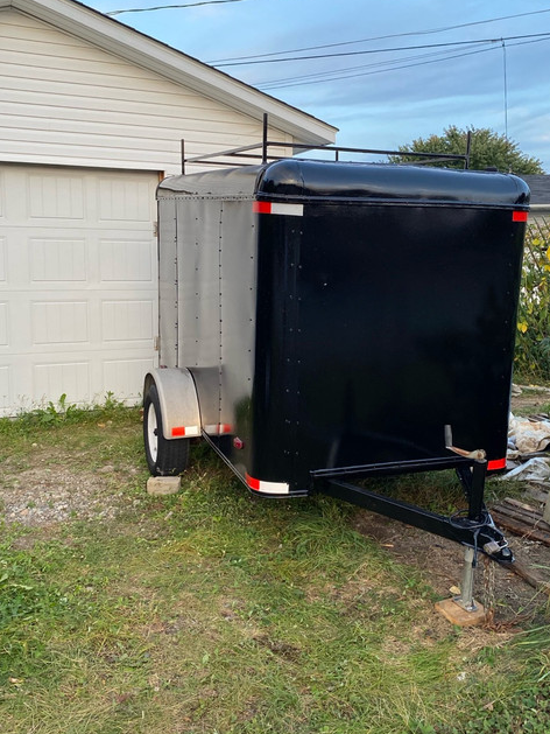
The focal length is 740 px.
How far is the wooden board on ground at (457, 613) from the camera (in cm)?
359.8
